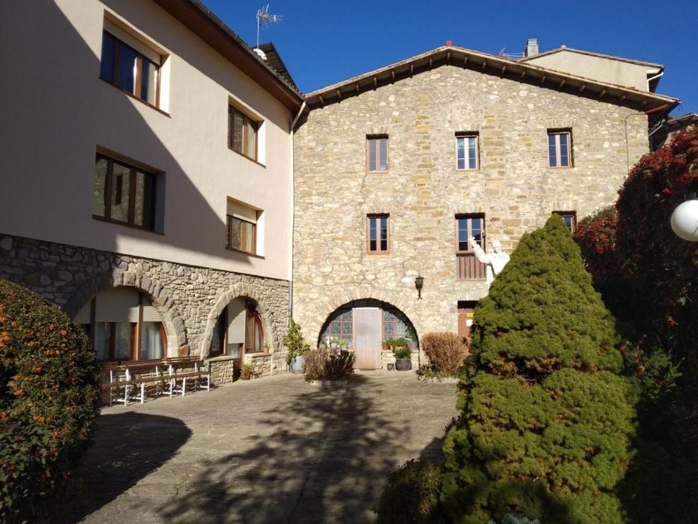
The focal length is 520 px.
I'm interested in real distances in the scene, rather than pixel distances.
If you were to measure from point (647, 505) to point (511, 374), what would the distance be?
1.05 m

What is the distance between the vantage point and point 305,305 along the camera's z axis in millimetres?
15105

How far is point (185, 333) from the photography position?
10.9 meters

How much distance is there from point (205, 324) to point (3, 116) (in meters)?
5.61

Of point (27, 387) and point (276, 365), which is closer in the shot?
point (27, 387)

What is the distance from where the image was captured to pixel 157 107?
10.5m

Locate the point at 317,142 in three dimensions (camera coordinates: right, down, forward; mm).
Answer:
(-922, -3538, 15566)

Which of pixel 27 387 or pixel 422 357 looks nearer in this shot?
pixel 27 387

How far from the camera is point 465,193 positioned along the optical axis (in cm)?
1469

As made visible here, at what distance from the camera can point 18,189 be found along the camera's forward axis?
7.59 m

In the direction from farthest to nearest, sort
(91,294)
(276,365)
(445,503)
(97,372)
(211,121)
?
(276,365) → (211,121) → (91,294) → (97,372) → (445,503)

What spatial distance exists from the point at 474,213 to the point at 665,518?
11918 millimetres

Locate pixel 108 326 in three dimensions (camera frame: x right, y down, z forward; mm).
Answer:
(-4285, 1139, 9391)

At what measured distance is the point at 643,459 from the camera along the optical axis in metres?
3.11

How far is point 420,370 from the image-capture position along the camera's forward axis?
1308 centimetres

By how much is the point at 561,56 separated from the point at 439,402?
41.5 feet

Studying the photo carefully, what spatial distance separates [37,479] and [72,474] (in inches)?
17.3

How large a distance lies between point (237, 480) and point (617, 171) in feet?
43.7

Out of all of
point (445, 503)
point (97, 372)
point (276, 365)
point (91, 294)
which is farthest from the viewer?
point (276, 365)

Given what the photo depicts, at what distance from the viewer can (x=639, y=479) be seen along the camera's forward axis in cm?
304

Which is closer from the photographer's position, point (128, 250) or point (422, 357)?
point (128, 250)

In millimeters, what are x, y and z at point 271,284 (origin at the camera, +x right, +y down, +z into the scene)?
(-2102, 600, 14278)

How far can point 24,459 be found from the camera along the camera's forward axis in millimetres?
3139
